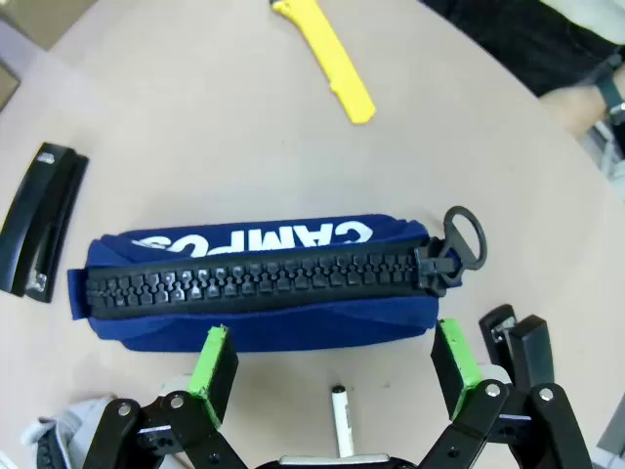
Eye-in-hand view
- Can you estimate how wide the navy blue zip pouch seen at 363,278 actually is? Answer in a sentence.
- A grasp on the navy blue zip pouch seen at 363,278 requires a jaw opening of about 3.2 in.
